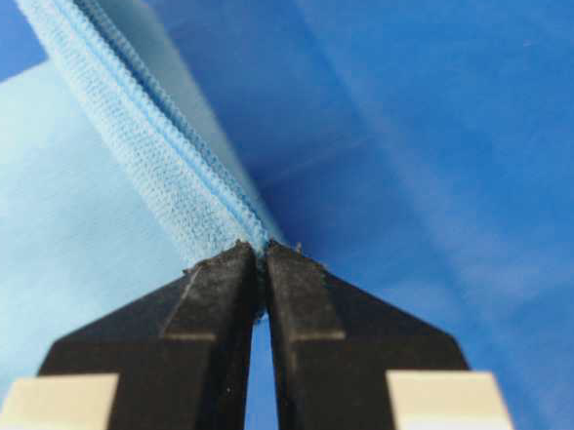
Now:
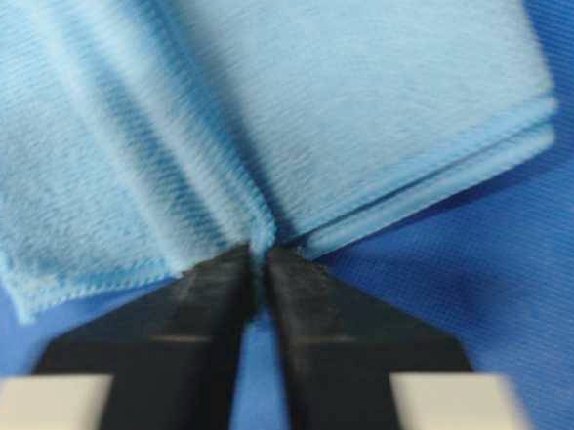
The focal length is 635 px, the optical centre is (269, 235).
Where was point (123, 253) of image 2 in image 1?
out of view
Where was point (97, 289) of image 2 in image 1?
out of view
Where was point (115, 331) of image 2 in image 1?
on the gripper
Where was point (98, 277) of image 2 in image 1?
out of view
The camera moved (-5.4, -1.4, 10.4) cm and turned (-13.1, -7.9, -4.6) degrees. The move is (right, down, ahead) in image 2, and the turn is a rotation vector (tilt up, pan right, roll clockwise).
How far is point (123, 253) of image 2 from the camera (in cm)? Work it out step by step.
Same point in image 1: out of view, so can't triangulate
Estimated depth ≈ 16.8 cm
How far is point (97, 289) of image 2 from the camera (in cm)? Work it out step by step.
Same point in image 1: out of view, so can't triangulate
Estimated depth ≈ 16.7 cm
